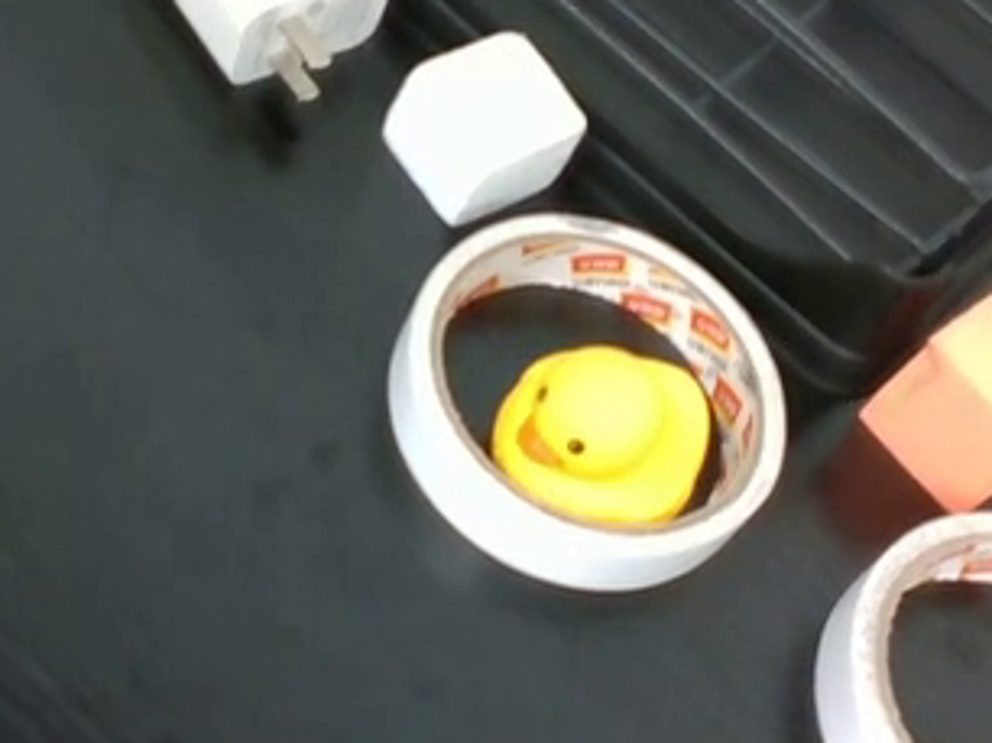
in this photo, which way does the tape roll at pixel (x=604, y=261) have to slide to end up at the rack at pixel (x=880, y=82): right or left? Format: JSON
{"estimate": "right"}
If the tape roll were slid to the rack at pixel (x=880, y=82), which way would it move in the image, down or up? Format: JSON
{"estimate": "up"}
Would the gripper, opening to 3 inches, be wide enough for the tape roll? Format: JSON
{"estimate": false}
